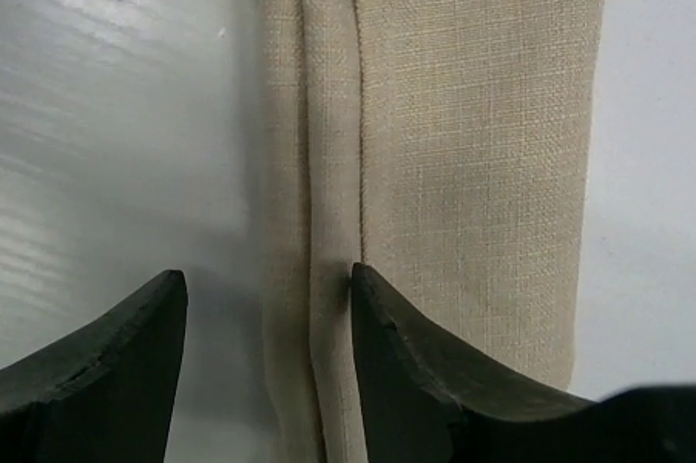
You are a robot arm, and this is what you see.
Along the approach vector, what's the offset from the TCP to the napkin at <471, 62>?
0.051 m
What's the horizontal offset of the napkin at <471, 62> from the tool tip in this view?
0.054 m right
